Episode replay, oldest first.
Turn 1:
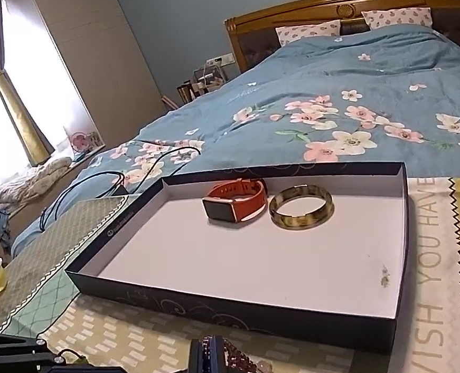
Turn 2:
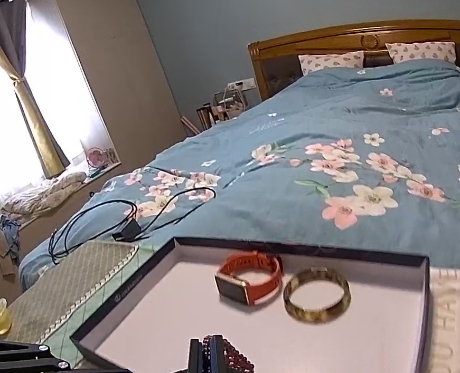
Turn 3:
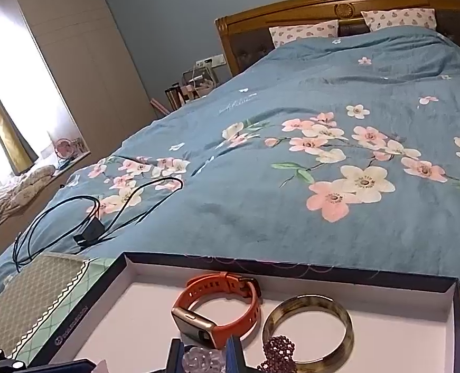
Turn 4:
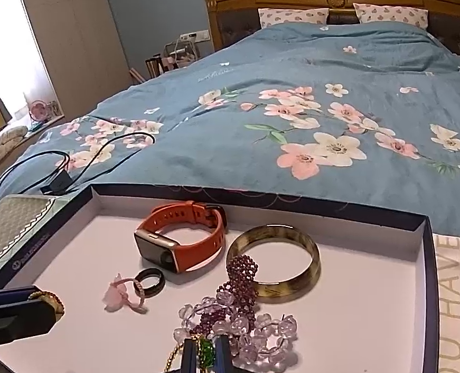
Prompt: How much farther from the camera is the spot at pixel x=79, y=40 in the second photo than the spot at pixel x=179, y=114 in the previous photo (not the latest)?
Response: 2.9 feet

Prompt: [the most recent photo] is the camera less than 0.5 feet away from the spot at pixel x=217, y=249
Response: no

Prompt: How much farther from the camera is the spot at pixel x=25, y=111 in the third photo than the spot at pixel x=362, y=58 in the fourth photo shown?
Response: 3.1 feet

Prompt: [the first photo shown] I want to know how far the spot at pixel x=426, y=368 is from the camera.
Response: 0.4 feet

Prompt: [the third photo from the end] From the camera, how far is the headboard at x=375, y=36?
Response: 6.0 feet

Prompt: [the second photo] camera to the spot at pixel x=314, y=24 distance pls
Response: 6.8 feet

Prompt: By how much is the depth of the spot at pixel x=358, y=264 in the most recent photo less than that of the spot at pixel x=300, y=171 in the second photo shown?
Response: 1.6 feet

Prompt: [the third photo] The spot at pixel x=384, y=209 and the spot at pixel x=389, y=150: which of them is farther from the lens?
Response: the spot at pixel x=389, y=150

